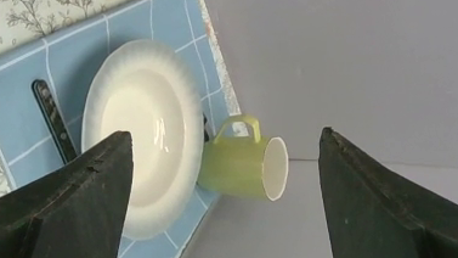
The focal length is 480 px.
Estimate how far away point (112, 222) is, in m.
0.122
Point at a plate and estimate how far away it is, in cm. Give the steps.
Location: (145, 93)
Opposite edges: (142, 40), (142, 239)
Span in the image = 239 − 40 = 199 px
Physical span ≈ 20.6 cm
Distance from the camera = focal length × physical span ÷ span in the image = 480 × 20.6 ÷ 199 = 49.7 cm
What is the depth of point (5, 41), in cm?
40.5
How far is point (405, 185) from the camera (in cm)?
9.9
